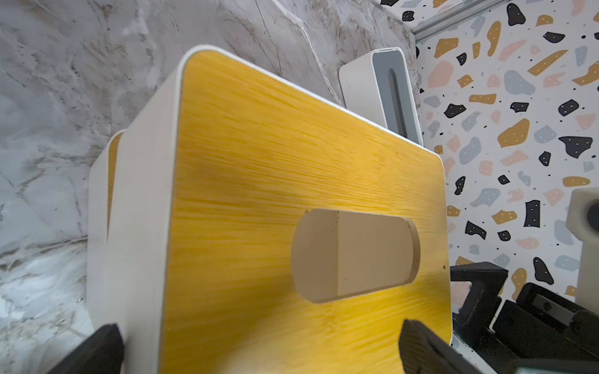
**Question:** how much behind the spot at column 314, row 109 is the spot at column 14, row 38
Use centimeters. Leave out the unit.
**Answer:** 6.0

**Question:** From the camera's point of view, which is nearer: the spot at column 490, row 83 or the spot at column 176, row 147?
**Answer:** spot at column 176, row 147

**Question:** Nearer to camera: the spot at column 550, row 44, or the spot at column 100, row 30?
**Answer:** spot at column 100, row 30

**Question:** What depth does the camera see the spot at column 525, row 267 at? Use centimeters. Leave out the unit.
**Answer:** 64.1

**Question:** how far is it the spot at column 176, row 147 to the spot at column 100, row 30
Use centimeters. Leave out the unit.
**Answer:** 23.1

